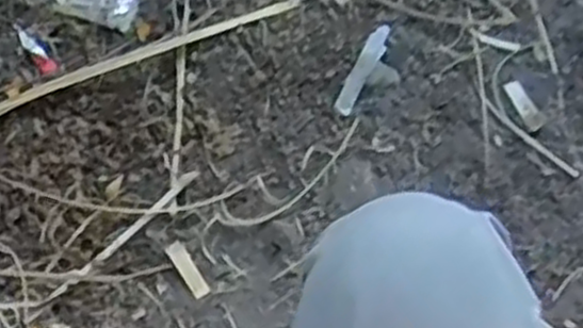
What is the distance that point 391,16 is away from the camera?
1152 millimetres

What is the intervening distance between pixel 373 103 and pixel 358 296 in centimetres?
70.7

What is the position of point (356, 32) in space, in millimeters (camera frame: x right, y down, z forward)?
(87, -175, 1141)

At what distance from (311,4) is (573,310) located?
52.7cm

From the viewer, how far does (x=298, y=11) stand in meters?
1.150

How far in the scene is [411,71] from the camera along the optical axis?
3.636 feet

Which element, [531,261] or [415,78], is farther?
[415,78]

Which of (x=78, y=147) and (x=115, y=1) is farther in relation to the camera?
(x=115, y=1)

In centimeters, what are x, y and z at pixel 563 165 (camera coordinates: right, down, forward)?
(32.7, 0.2, 102.8)

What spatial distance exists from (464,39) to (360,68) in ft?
0.497

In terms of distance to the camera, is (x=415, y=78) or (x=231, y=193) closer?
(x=231, y=193)

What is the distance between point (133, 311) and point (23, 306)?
11.3cm

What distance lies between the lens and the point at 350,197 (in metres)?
1.011

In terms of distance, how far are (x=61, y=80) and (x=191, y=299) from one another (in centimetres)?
31.8

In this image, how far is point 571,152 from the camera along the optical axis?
1.034 meters

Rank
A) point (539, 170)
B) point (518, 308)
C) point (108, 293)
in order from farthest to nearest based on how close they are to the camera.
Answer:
1. point (539, 170)
2. point (108, 293)
3. point (518, 308)

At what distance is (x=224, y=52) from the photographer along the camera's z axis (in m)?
1.092

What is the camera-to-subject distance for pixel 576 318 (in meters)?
0.896

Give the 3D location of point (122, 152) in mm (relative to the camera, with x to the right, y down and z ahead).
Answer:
(-198, -13, 1002)

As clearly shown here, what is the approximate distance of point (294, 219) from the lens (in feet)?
3.259

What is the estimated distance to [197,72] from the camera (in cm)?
107.5

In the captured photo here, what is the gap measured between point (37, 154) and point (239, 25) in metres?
0.312

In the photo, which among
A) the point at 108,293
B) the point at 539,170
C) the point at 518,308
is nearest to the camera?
the point at 518,308
